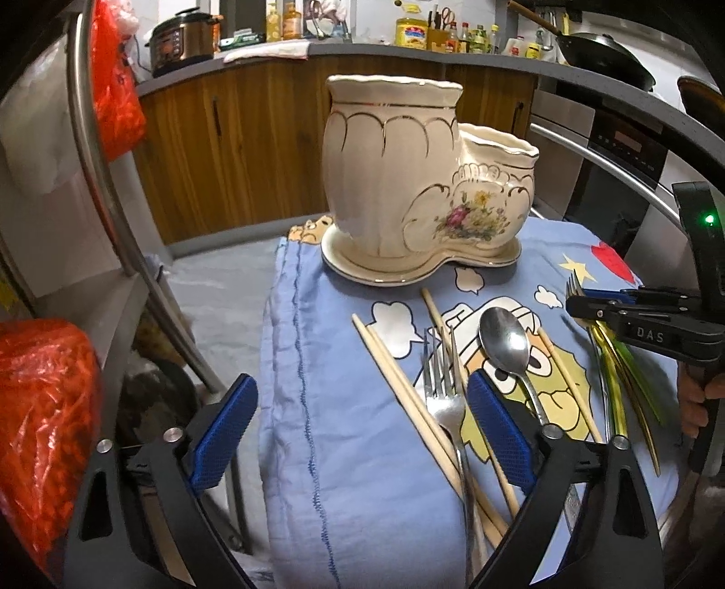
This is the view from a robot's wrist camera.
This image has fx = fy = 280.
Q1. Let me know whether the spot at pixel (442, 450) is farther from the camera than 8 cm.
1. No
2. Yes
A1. 2. Yes

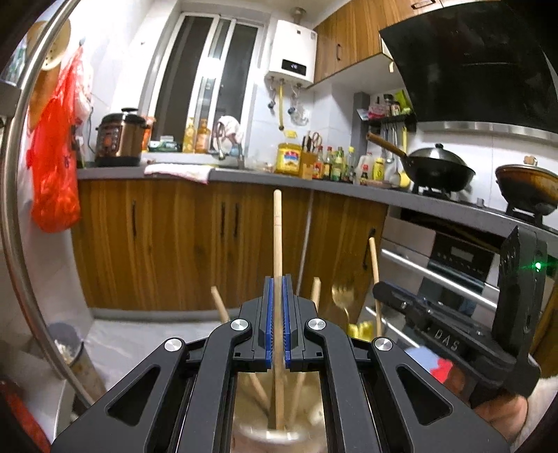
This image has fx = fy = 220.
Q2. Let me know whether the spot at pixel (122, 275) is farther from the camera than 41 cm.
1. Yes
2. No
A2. 1. Yes

